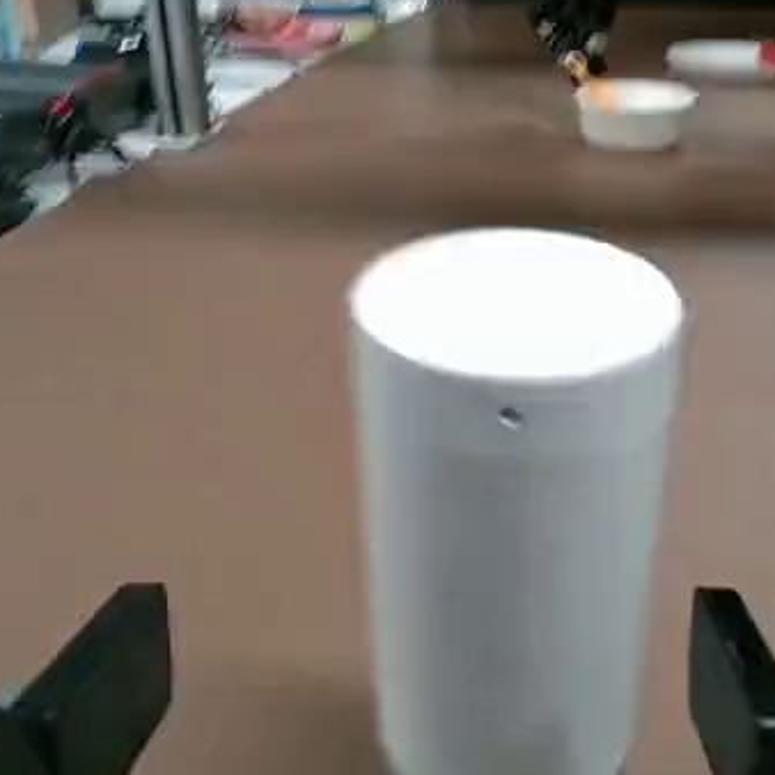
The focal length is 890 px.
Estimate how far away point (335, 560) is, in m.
0.355
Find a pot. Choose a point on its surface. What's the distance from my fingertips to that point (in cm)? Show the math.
Where the fingertips would meet: at (436, 599), depth ≈ 15.6 cm
Pot: at (514, 507), depth ≈ 16.3 cm
Forward = object depth - fingertip depth = 16.3 - 15.6 = 0.7 cm
Right of the fingertips ≈ 1.4 cm
Down from the fingertips ≈ -1.5 cm
Straight-line distance = √(forward² + right² + down²) = √(0.7² + 1.4² + (-1.5)²) = 2.2 cm
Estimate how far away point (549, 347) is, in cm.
15.7
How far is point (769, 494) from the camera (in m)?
0.394
